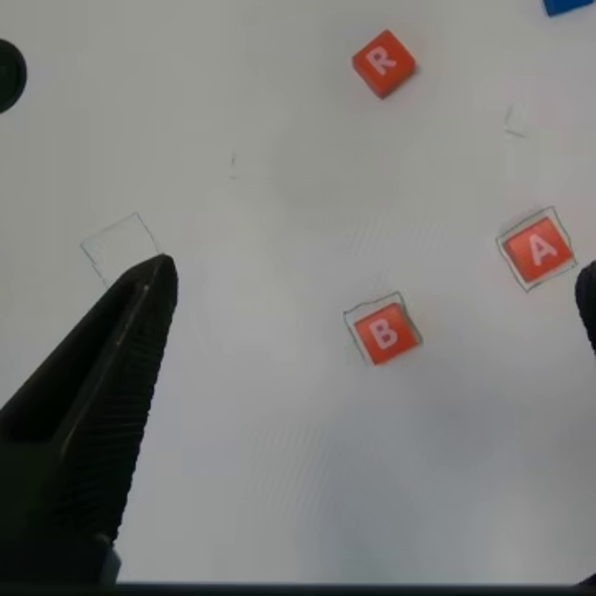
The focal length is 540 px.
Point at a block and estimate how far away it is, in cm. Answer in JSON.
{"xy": [383, 63], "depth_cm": 34.2}
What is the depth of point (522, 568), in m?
0.325
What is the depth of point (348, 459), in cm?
34.2
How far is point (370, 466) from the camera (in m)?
0.340
